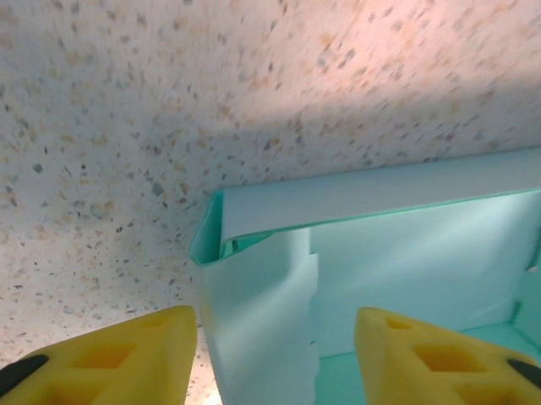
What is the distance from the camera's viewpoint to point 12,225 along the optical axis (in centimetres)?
11.7

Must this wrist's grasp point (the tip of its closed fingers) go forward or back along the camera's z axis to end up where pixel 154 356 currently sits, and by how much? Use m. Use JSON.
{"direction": "back", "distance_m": 0.028}

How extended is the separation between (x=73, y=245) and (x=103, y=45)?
0.073 metres

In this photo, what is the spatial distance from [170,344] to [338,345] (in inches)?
4.62

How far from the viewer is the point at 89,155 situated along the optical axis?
0.111 meters

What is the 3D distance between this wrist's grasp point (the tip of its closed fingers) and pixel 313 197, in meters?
0.042

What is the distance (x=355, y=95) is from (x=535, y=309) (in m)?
0.147

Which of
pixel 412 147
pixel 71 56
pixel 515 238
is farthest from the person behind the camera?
pixel 515 238

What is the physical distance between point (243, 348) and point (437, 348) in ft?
0.187

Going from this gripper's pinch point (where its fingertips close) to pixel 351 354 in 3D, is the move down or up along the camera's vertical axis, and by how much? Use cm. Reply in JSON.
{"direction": "down", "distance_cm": 4.5}

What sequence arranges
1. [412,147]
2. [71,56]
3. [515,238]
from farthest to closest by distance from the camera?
[515,238]
[412,147]
[71,56]

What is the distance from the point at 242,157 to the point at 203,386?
0.401 feet

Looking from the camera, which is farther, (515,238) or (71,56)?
(515,238)

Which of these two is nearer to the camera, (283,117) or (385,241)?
(283,117)

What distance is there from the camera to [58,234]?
0.121m

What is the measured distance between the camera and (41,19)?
93 millimetres

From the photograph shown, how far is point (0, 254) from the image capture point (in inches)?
4.76

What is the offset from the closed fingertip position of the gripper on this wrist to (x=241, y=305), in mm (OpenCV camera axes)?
(-10, -5, 2)

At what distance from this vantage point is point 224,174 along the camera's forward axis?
12.1cm

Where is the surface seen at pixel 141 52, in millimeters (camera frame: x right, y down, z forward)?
(-40, -46, 100)

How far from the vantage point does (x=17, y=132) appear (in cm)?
10.4

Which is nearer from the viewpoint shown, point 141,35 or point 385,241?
point 141,35

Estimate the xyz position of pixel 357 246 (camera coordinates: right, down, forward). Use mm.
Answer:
(38, 19, 143)

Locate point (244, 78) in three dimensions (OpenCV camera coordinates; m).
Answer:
(-0.008, -0.040, 0.108)

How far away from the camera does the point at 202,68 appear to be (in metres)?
0.105

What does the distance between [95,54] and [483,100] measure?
13.6 cm

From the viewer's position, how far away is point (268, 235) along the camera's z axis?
3.63 inches
